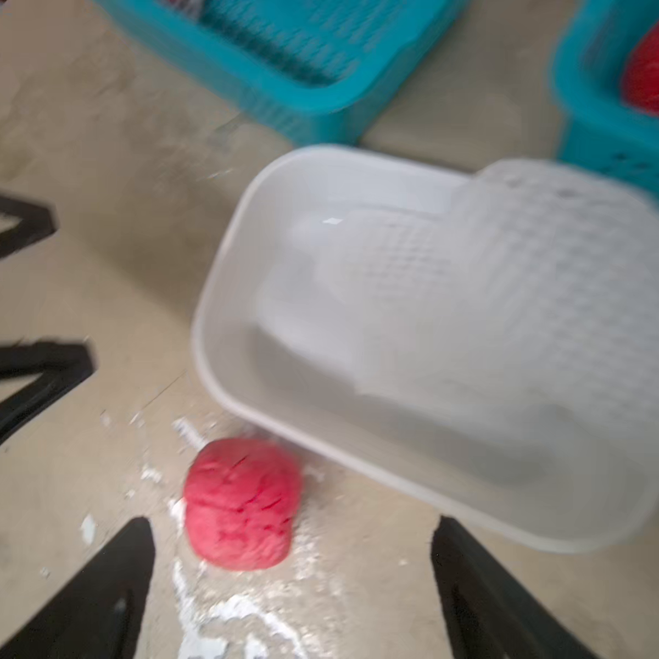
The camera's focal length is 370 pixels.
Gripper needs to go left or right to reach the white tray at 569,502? right
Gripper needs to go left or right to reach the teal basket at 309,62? right
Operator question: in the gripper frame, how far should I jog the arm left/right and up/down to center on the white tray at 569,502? right: 14.3 cm, down: 7.3 cm
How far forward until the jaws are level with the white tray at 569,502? approximately 7.2 cm
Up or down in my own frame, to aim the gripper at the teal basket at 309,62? up
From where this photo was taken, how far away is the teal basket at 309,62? approximately 32.6 cm
